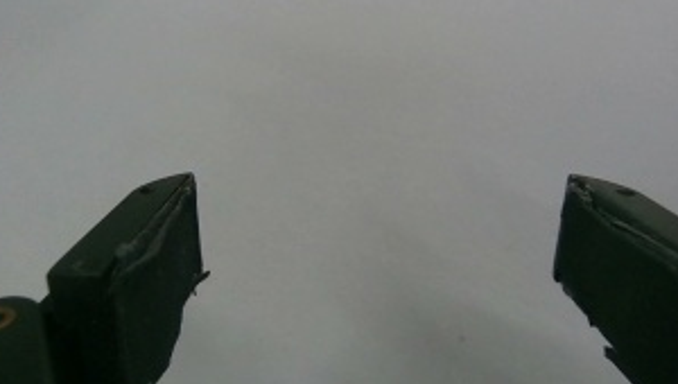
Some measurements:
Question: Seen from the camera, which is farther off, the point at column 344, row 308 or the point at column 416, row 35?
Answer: The point at column 416, row 35.

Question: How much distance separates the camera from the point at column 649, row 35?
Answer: 19.4 cm.

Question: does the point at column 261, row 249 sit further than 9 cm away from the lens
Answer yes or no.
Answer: Yes.

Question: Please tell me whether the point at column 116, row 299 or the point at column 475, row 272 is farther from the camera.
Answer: The point at column 475, row 272.

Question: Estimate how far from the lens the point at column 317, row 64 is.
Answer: 18.6 cm.

